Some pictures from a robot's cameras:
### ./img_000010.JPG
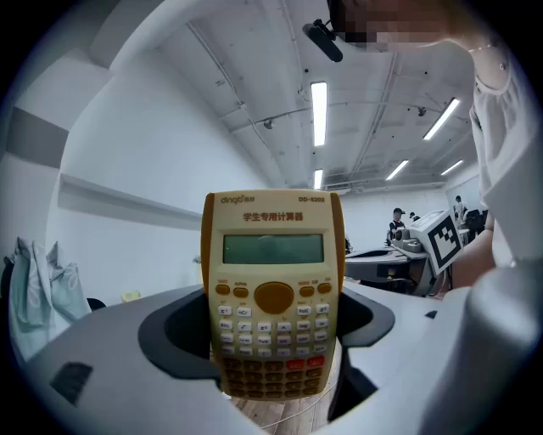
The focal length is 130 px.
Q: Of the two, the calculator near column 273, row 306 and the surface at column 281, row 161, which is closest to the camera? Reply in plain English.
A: That's the calculator near column 273, row 306.
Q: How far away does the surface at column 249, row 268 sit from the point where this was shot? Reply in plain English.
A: 3.1in from the camera.
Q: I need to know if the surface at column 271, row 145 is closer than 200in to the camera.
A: Yes.
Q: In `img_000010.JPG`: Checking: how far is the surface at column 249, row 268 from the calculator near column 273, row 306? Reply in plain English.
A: ~1.2in
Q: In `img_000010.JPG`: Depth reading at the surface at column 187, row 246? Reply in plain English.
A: I'd estimate 47.5in.
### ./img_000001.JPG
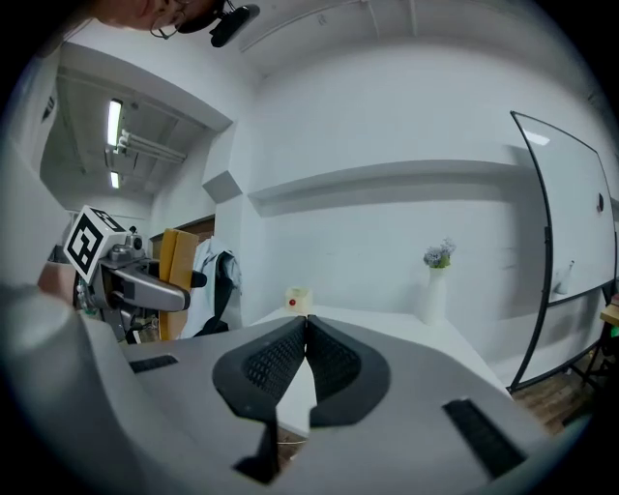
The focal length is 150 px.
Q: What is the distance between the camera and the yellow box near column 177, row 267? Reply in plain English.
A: Looks like 6.0in.
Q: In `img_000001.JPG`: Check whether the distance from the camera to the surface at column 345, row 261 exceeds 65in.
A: No.
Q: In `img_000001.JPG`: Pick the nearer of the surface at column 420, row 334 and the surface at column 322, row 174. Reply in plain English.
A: I'd say the surface at column 420, row 334.
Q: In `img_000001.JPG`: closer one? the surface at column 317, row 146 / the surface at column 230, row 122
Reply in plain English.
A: It looks like the surface at column 317, row 146 is nearer.
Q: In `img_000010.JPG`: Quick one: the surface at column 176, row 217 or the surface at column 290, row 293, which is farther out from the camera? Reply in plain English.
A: It would be the surface at column 176, row 217.
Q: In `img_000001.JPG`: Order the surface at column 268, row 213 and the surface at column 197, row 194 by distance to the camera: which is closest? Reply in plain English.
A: The surface at column 268, row 213 is in front.
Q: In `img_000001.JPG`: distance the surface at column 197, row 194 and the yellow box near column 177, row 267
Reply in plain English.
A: About 75.3in.
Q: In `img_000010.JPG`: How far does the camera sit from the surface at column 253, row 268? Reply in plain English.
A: Approximately 3.1in.
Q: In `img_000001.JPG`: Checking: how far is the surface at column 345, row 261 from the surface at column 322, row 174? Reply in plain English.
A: About 20.6in apart.
